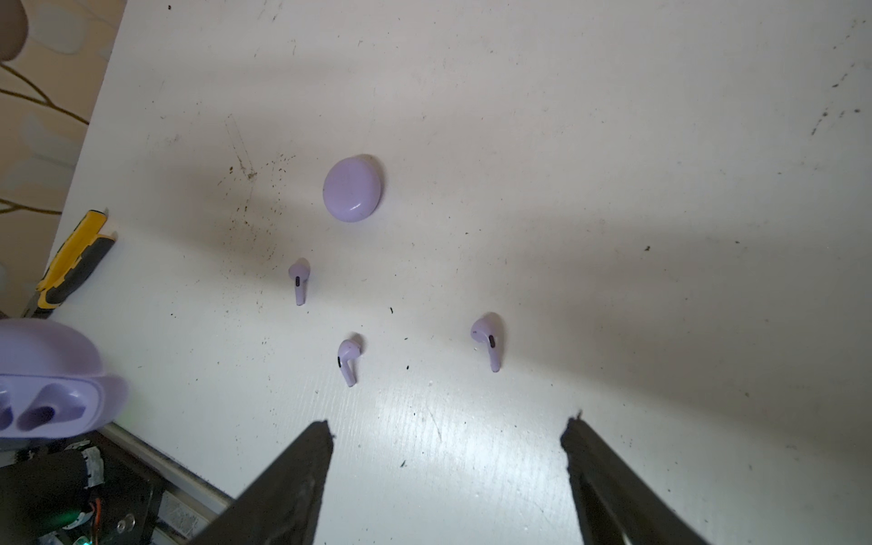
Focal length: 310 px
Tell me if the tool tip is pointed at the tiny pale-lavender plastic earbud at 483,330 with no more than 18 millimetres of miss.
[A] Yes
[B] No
B
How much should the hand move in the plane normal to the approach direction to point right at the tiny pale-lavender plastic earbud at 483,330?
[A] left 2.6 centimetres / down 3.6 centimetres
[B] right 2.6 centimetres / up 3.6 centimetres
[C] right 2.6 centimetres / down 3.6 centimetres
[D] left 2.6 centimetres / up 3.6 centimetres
C
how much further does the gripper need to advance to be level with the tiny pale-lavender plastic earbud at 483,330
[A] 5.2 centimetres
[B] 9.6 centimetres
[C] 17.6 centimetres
B
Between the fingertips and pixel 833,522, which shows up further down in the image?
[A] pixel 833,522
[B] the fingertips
A
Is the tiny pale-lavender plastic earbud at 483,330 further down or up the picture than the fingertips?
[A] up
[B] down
A
